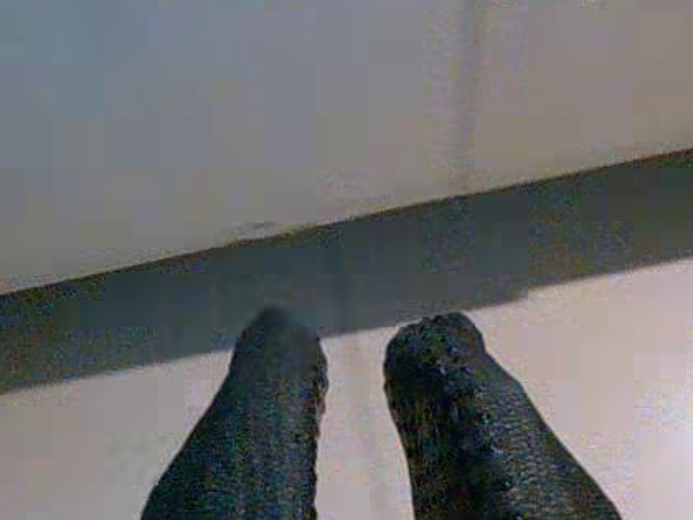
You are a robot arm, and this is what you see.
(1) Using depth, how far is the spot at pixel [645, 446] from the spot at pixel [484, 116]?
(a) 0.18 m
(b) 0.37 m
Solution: b
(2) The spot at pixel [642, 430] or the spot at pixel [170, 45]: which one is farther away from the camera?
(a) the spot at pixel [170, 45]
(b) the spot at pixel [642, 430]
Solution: b
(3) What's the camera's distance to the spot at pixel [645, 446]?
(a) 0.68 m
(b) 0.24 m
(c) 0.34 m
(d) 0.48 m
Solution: a
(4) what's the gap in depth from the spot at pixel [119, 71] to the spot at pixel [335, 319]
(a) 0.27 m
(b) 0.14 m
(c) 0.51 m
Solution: a
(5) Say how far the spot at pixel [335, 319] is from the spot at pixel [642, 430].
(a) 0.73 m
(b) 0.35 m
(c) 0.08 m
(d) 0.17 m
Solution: b
